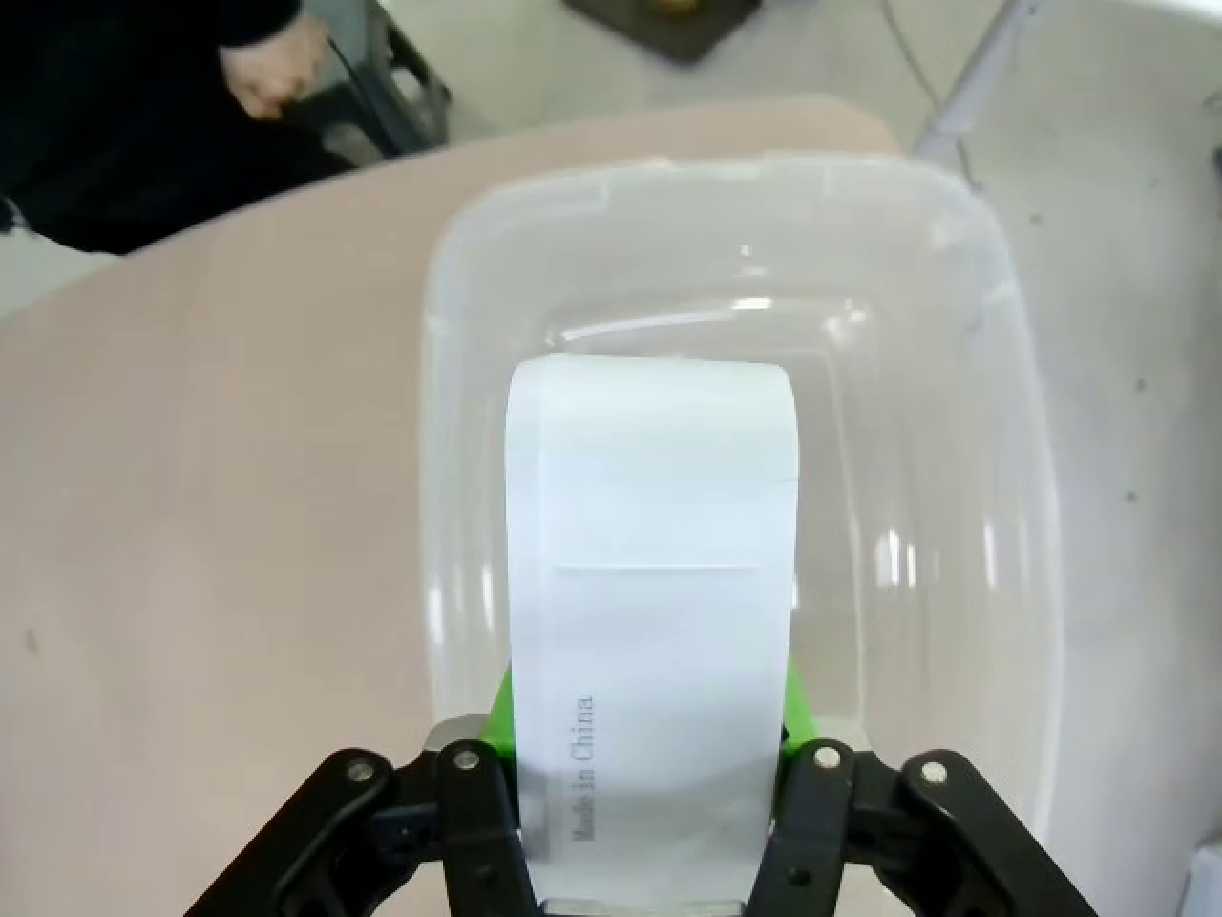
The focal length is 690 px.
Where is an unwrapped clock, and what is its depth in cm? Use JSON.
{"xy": [650, 537], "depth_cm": 9.9}
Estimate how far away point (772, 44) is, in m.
1.261
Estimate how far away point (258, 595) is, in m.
0.329
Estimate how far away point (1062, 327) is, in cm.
117.0
